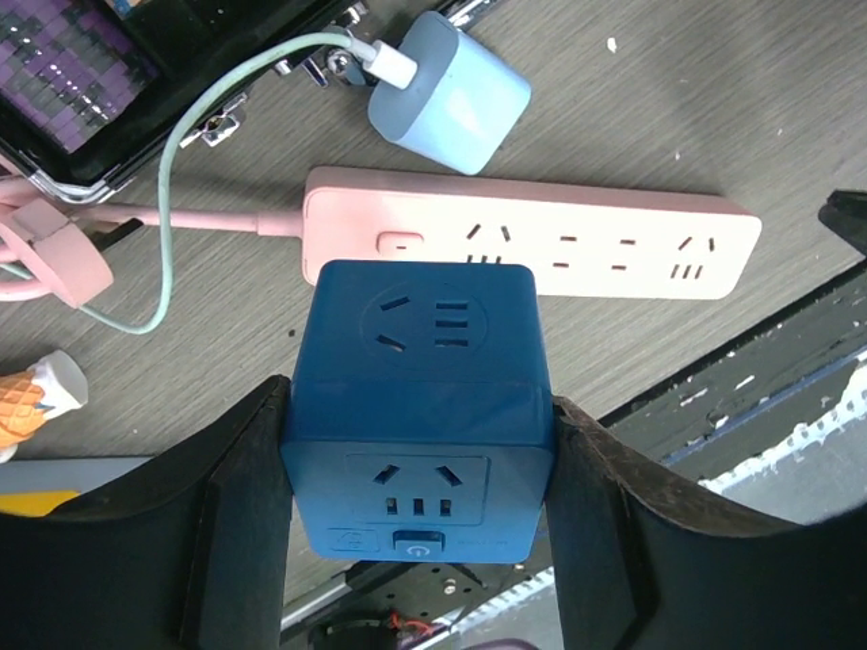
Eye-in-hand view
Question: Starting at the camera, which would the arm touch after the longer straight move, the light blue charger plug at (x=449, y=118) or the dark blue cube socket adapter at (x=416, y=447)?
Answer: the light blue charger plug

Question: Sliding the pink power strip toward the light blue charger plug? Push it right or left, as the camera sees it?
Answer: left

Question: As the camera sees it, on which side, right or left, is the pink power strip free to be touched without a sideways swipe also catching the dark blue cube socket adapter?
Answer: right

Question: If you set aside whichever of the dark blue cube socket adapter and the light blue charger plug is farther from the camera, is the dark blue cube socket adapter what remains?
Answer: yes

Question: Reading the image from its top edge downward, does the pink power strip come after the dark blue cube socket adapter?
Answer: no

